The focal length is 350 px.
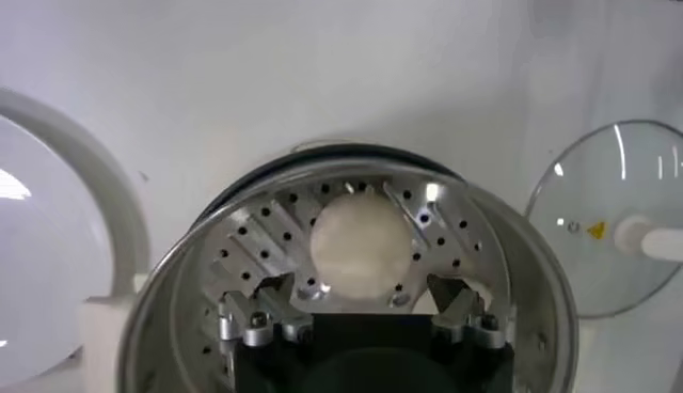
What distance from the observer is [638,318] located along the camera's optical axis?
0.549m

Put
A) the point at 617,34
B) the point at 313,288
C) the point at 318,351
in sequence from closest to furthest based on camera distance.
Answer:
1. the point at 318,351
2. the point at 313,288
3. the point at 617,34

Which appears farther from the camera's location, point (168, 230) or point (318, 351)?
point (168, 230)

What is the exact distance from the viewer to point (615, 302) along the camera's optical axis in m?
0.528

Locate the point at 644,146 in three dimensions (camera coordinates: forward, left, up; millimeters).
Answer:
(473, -408, 70)

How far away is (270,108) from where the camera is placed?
384mm

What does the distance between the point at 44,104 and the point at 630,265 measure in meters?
0.767

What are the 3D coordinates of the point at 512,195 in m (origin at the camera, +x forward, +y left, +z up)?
(0.462, -0.222, 0.003)

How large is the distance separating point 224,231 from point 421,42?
0.980ft

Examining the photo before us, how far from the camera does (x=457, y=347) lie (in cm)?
14.7

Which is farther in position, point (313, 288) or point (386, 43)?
point (386, 43)

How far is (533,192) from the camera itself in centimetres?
46.6

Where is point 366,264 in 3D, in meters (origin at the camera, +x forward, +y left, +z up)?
(0.234, -0.014, -0.044)

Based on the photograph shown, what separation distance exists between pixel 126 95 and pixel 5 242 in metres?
0.205

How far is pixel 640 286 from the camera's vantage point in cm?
52.8

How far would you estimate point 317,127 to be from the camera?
398 millimetres

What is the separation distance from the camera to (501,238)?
0.283 metres

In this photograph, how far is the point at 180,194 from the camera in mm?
391

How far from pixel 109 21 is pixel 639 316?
811 mm

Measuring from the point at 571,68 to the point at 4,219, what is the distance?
0.668 metres

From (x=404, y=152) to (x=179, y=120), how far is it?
0.907 ft

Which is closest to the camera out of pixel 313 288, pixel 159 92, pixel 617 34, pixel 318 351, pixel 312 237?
pixel 318 351

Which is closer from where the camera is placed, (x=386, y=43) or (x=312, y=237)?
(x=312, y=237)
